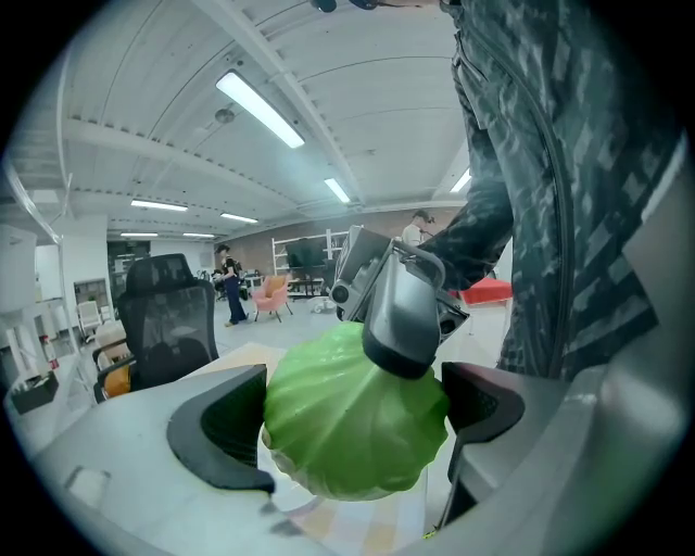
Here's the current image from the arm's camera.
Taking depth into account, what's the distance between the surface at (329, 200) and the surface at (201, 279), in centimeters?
Roughly 425.1 centimeters
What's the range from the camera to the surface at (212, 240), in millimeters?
Roughly 4882 millimeters
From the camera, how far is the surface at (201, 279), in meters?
Roughly 0.660 meters
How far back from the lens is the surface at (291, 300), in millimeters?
Roughly 4550 millimeters
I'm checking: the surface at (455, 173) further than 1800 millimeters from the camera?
Yes
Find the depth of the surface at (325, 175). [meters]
Roughly 3.024 meters
